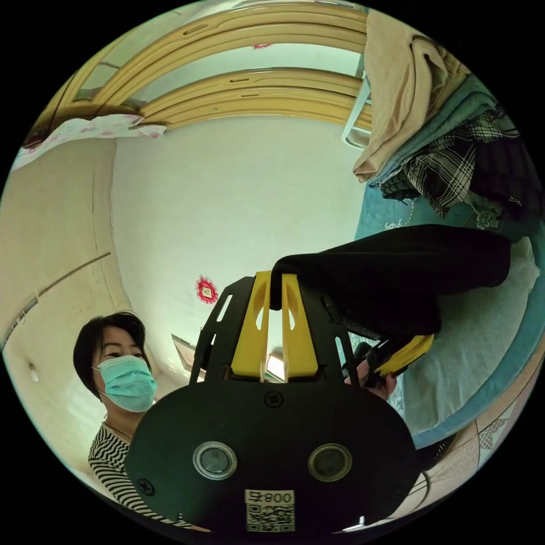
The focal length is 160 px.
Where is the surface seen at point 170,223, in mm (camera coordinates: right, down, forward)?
(-749, -398, 986)

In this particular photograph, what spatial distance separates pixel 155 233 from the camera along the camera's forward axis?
1048 millimetres

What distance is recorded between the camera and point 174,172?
803mm

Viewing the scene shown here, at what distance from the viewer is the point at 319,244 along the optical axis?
2.775ft

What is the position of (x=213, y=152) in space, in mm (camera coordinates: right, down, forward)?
(-341, -730, 722)

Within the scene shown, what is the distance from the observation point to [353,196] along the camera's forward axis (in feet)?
2.299

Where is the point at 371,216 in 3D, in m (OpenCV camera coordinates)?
(0.449, -0.274, 0.599)

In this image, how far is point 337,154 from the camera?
625 mm

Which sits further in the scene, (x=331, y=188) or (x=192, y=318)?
(x=192, y=318)

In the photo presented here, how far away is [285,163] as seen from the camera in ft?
2.291

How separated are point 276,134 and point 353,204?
21.76 inches

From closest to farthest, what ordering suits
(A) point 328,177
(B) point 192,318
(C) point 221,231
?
(A) point 328,177 → (C) point 221,231 → (B) point 192,318

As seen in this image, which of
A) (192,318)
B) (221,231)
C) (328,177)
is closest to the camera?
(328,177)

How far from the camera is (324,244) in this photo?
0.840m

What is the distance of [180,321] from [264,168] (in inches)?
62.73

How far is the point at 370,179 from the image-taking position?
0.738ft

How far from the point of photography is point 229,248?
38.76 inches

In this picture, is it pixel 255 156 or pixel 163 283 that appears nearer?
pixel 255 156

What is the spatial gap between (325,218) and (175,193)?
98.1 cm

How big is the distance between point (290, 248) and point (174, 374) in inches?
131.00

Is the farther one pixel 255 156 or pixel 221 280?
pixel 221 280

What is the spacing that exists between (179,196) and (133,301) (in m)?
1.575

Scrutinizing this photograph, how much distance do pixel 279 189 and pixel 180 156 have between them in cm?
70.9
